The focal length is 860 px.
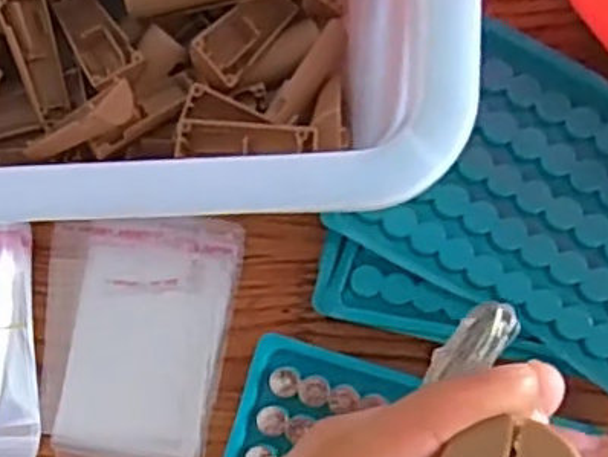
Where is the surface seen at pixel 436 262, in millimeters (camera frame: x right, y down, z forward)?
(46, 13, 327)

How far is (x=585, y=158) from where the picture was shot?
33.4 centimetres

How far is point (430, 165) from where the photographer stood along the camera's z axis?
241mm

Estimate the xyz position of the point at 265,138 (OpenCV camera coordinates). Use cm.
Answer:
(-1.5, -3.1, 30.7)

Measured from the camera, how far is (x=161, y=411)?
0.34m

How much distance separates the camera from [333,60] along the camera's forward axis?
1.123ft

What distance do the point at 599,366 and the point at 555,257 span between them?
0.134 feet

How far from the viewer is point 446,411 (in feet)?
0.51

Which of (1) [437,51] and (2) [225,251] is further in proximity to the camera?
(2) [225,251]

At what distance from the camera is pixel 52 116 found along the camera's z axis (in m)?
0.33

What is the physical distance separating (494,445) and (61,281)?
23.4cm

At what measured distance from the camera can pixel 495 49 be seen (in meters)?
0.34

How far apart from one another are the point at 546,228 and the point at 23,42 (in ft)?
0.67

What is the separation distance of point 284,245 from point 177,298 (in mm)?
48

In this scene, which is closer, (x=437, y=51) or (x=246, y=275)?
(x=437, y=51)

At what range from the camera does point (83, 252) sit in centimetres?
34.8

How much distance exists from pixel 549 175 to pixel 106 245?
169mm

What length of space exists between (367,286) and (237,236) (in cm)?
5.6

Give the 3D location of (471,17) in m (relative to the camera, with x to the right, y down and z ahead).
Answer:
(0.042, -0.054, 0.246)

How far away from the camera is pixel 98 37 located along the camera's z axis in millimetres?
332
